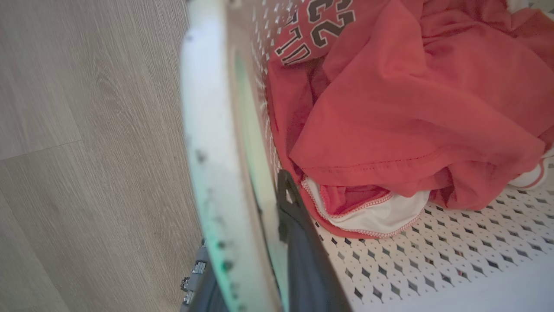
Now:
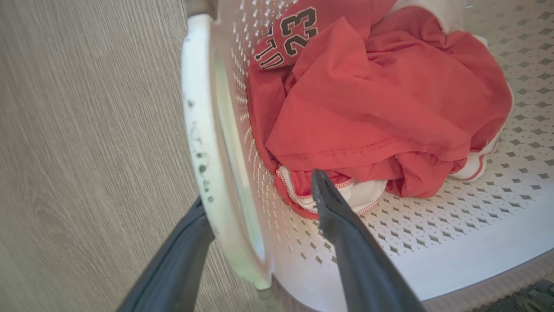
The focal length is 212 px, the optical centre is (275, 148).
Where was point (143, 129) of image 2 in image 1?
[175, 27]
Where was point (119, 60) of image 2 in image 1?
out of view
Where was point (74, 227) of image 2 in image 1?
[123, 96]
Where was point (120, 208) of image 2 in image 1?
[156, 83]
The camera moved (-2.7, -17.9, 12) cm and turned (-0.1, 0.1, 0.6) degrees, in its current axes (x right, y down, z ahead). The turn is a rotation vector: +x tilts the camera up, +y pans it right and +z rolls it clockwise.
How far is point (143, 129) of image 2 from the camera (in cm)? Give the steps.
Same point in image 1: (175, 27)
Lens distortion: small
Without the rotation = (175, 27) rotated by (0.1, -0.1, -0.6) degrees = (173, 27)
Parallax in y = 27 − 129 = -102 px
Pixels from centre = 27 − 148 = -121 px
Depth = (focal length × move down − pixels from centre × move ahead) ÷ parallax = (212 × (-17.9) − (-121) × 12) ÷ (-102) = (-3794.8 − (-1452)) ÷ (-102) = -2342.8 ÷ (-102) = 23.0 cm
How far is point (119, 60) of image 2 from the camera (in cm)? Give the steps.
Same point in image 1: out of view, so can't triangulate
Estimated depth ≈ 20.7 cm
